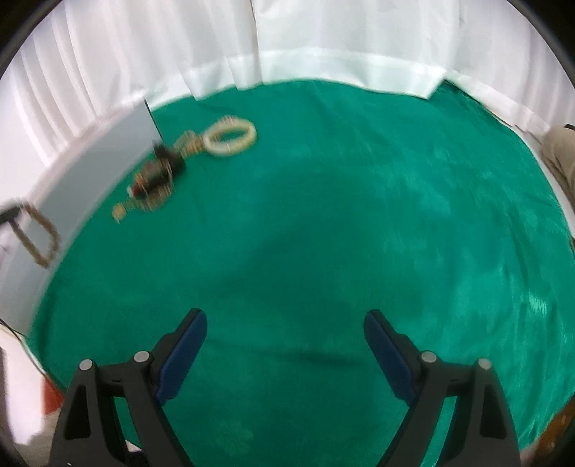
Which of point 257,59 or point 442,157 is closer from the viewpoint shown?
point 442,157

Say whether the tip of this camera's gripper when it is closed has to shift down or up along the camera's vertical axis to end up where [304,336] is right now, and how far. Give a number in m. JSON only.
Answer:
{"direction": "down", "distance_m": 0.023}

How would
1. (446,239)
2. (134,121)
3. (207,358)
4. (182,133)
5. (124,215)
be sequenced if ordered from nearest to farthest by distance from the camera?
(207,358)
(446,239)
(124,215)
(134,121)
(182,133)

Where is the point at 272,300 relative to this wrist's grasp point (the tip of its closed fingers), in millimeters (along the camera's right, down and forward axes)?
(-10, 2, 23)

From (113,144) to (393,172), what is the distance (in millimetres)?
416

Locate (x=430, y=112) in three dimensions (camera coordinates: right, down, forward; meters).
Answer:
(0.274, -0.250, 0.291)

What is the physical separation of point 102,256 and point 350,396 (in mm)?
289

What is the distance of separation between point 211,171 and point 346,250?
0.608ft

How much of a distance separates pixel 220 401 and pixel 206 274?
0.326 ft

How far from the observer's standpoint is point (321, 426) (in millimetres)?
102

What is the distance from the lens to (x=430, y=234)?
16.1cm

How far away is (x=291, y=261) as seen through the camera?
0.548 feet

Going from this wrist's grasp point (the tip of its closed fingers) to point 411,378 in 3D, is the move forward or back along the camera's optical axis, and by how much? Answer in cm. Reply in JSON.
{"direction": "back", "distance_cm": 7.3}

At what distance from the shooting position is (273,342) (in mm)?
136

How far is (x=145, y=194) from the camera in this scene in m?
0.24

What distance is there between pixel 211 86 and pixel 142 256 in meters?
0.50

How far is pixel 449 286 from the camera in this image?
0.13 metres

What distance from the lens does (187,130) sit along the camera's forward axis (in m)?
0.34

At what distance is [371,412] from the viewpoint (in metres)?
0.10

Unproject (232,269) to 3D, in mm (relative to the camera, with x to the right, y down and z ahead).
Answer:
(-42, 19, 170)

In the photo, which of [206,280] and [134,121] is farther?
[134,121]

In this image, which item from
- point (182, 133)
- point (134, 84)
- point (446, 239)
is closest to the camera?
point (446, 239)

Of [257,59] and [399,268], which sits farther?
[257,59]

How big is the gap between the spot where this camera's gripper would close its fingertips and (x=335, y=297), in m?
0.04

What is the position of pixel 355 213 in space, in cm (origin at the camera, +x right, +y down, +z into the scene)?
(6.1, -2.8, 18.3)

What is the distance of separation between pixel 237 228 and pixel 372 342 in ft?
0.47

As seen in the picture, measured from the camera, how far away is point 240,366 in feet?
0.42
